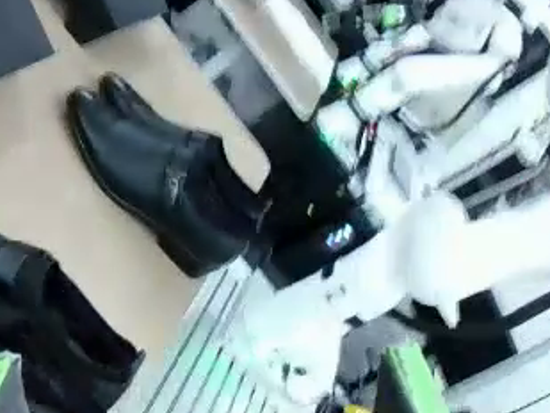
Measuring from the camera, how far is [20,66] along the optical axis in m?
0.585

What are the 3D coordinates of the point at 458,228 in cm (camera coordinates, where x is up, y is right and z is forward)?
(-3.3, 27.1, 92.6)

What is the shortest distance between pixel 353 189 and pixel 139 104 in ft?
4.984

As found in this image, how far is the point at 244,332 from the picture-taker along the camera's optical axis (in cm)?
104.7

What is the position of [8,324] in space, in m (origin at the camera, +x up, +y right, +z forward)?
(-0.077, -0.169, 0.384)

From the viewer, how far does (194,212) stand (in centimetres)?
72.7

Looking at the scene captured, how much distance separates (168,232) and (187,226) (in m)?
0.026

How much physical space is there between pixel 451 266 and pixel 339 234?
192.0 centimetres

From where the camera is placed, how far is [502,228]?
89.7 centimetres

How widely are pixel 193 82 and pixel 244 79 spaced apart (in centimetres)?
120.9

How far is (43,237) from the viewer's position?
1.925ft

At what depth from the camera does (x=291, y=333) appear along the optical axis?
3.378 feet

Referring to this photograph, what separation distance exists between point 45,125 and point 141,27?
0.413 meters

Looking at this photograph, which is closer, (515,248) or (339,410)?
(515,248)

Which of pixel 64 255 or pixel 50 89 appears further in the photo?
pixel 50 89

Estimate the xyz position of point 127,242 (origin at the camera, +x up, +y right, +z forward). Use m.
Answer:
(-0.041, -0.163, 0.701)

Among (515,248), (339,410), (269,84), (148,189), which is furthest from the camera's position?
(269,84)

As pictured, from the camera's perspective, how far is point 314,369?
1.063m

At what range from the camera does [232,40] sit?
221.9 cm

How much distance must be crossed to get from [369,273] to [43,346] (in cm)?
65.1

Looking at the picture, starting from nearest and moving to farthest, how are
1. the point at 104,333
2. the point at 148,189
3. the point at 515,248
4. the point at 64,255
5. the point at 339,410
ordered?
the point at 104,333 < the point at 64,255 < the point at 148,189 < the point at 515,248 < the point at 339,410

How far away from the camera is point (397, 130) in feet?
10.109

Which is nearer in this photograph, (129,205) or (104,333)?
(104,333)
